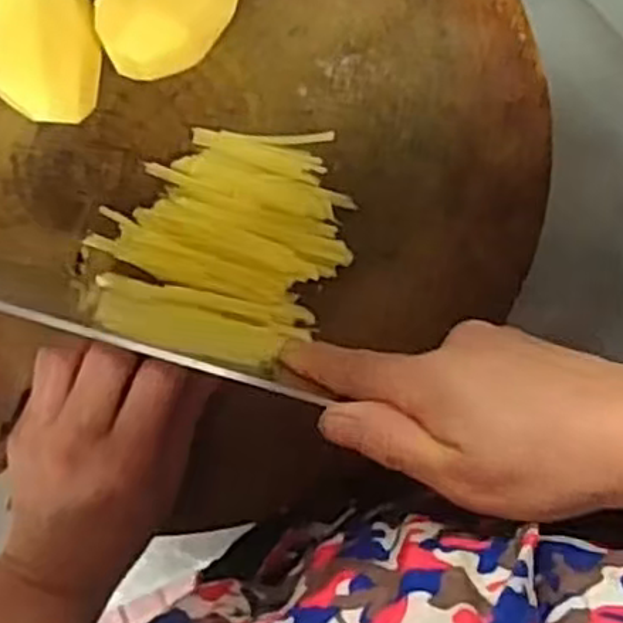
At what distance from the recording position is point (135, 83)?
45.9 cm

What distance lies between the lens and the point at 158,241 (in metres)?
0.443

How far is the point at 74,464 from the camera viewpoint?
404mm

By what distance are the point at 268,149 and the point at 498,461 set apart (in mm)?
225

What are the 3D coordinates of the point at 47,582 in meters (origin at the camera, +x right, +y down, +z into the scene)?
(-0.112, 0.116, 0.414)

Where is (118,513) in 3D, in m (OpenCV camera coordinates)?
(-0.084, 0.088, 0.418)

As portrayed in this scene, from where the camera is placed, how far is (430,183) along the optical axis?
451 mm

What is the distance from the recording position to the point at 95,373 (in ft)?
1.312

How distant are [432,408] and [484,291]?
0.149 m

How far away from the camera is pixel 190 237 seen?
1.445 feet

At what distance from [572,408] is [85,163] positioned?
289 mm

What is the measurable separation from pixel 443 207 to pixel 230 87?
0.423ft

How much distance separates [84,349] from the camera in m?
0.404

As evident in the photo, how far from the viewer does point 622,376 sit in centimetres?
29.1

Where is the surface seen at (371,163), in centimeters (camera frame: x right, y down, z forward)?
(3.2, -7.9, 45.2)

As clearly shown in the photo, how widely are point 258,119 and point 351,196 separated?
0.209ft

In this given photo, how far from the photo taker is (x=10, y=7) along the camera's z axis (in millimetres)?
424

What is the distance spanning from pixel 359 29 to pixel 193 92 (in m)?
0.094
